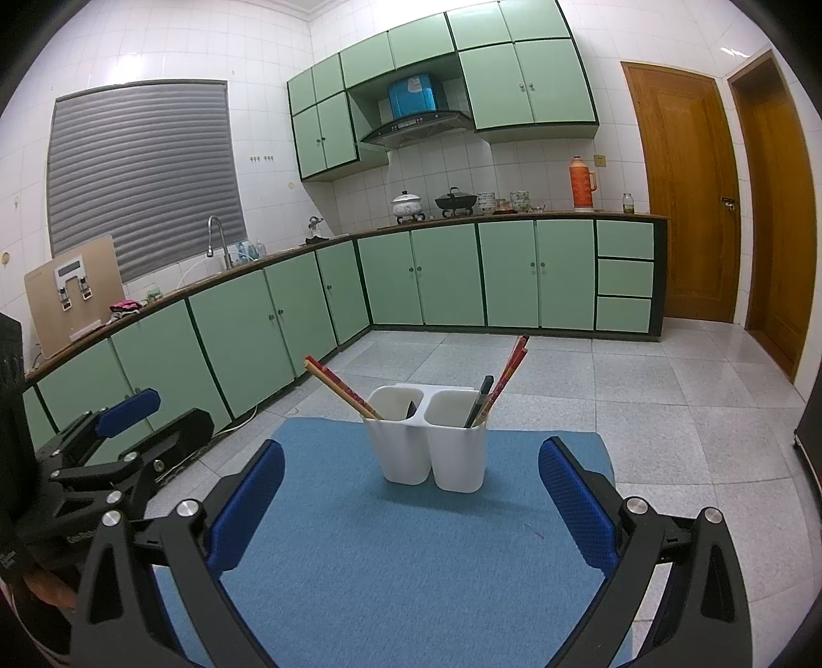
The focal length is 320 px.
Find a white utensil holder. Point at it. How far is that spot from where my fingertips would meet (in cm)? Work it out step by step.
Where the fingertips would meet: pixel (414, 437), depth ≈ 12.9 cm
White utensil holder: pixel (432, 439), depth ≈ 34.9 cm
Ahead = object depth - fingertip depth = 34.9 - 12.9 = 22.0 cm
Right of the fingertips ≈ 2.3 cm
Down from the fingertips ≈ 6.5 cm
Straight-line distance = √(ahead² + right² + down²) = √(22.0² + 2.3² + 6.5²) = 23.1 cm
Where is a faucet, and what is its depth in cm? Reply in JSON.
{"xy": [209, 254], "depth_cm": 148.3}
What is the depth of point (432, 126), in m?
1.826
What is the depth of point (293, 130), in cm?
215.8
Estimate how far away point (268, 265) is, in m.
1.601
